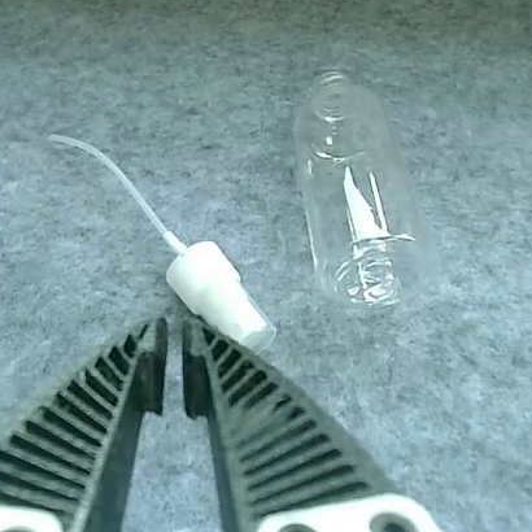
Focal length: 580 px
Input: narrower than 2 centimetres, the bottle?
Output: no
